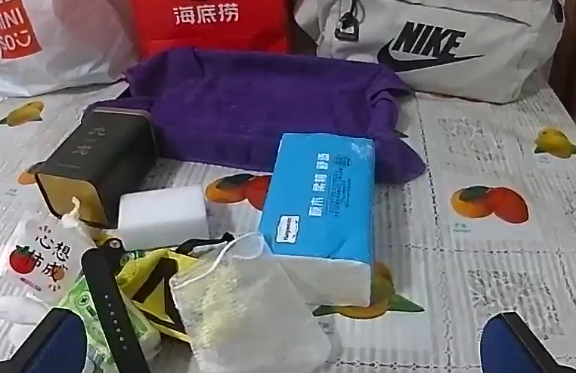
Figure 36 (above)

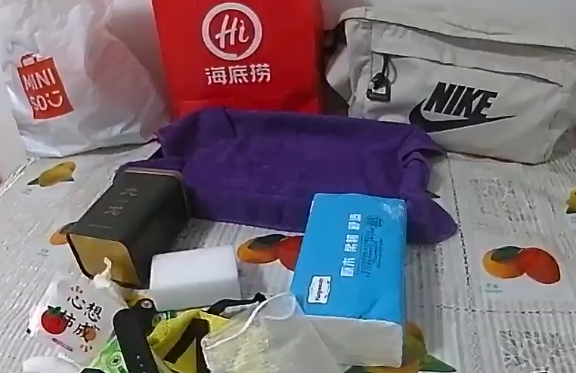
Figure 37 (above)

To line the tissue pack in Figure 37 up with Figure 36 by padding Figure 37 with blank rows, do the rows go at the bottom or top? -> Bottom.
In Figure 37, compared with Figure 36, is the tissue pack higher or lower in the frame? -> Lower.
